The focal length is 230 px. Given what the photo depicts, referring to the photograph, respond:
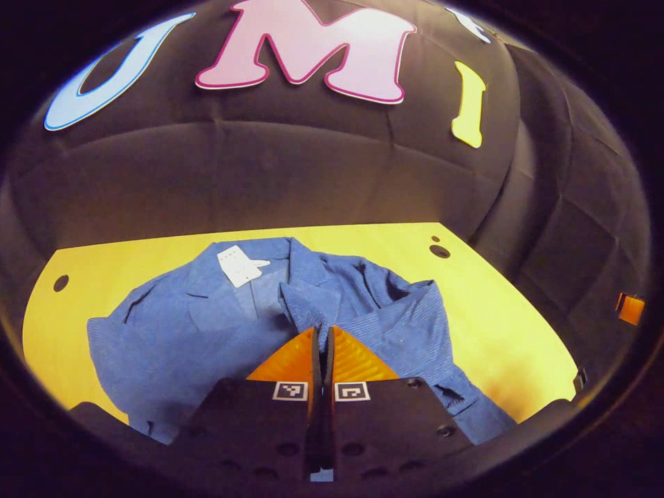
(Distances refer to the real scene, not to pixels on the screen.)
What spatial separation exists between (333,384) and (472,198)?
670 millimetres

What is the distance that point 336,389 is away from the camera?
0.067 m

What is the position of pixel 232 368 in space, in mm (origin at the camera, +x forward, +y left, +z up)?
(182, 103, -141)

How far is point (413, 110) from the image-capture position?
0.326 meters

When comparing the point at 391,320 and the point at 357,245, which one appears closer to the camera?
the point at 391,320

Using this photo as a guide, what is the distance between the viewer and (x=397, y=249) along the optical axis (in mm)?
434

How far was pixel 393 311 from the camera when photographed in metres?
0.255

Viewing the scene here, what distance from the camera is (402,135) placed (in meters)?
0.362

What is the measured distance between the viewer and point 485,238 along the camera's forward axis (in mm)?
704

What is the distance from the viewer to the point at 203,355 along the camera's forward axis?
0.624ft

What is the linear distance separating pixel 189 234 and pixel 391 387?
448 mm

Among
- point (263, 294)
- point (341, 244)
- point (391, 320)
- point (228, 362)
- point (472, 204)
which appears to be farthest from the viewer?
point (472, 204)

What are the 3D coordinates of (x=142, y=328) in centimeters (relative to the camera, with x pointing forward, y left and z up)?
(19.0, 24.6, -11.6)

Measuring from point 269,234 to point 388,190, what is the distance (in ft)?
0.884

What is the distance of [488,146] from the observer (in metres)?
0.422

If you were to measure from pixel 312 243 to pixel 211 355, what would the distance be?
28.4 centimetres

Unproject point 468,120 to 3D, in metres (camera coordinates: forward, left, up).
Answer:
(0.360, -0.323, 0.343)

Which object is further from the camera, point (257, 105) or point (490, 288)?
point (490, 288)

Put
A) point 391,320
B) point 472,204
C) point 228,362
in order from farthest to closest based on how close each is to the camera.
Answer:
point 472,204 > point 391,320 > point 228,362

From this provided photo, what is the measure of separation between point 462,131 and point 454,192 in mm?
191

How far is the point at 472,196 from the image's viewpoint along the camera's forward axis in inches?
21.12

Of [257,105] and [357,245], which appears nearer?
[257,105]

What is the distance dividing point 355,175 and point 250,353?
37.5 centimetres
